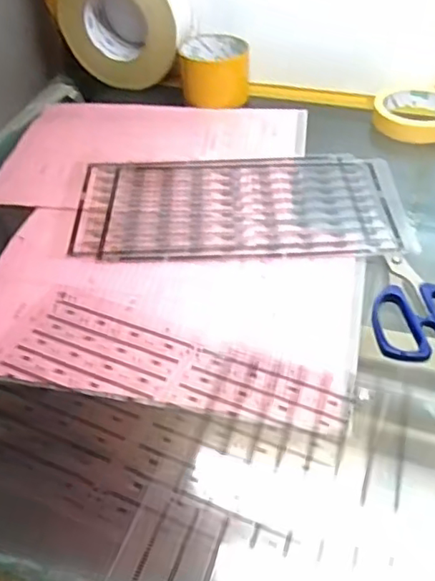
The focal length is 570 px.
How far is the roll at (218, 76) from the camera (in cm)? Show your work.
Edges: (213, 34), (213, 109)
Physical span: about 8.8 cm
Span in pixels = 109 - 34 = 75 px
Depth = focal length * physical span / span in pixels = 570 * 8.8 / 75 = 66.9 cm
